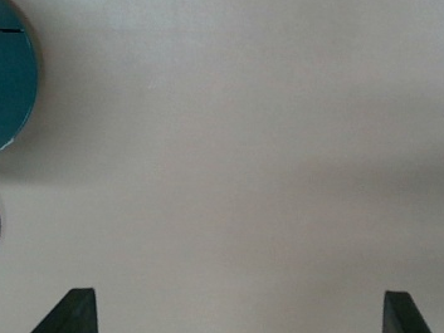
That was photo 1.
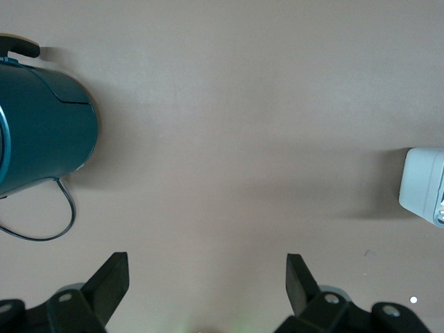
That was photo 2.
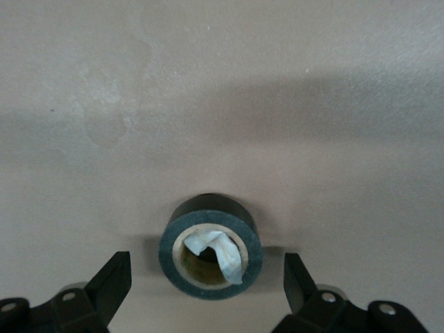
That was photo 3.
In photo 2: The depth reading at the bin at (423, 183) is 545 millimeters.
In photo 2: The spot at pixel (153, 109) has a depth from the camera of 591 millimeters.
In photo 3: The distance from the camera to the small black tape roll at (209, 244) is 131 millimeters.
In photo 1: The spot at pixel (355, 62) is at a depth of 584 millimeters.
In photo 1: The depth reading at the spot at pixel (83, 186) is 658 millimeters.
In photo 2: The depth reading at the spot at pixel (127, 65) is 573 millimeters.
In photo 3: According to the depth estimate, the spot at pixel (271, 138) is 135 millimeters from the camera.
